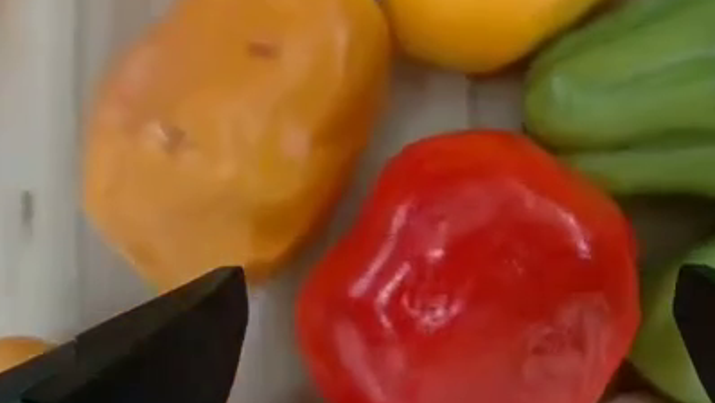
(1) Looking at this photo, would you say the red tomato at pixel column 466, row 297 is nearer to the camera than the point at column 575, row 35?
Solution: Yep
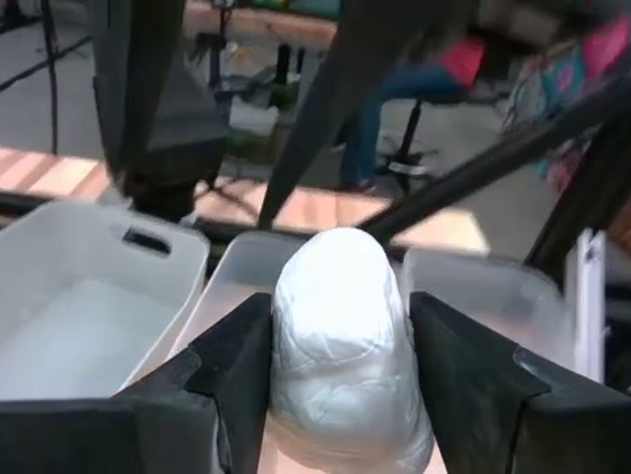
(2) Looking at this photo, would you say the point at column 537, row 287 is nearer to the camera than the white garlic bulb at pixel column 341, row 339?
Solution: Nope
